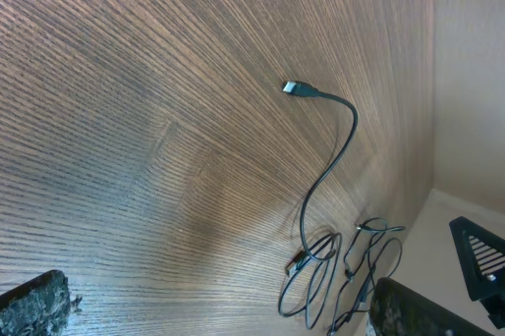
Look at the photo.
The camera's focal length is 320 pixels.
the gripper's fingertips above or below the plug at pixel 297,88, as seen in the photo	below
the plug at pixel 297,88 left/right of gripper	right
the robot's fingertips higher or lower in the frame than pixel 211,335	higher
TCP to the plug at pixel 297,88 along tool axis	6.2 inches
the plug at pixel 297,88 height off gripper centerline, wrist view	1.2 inches up
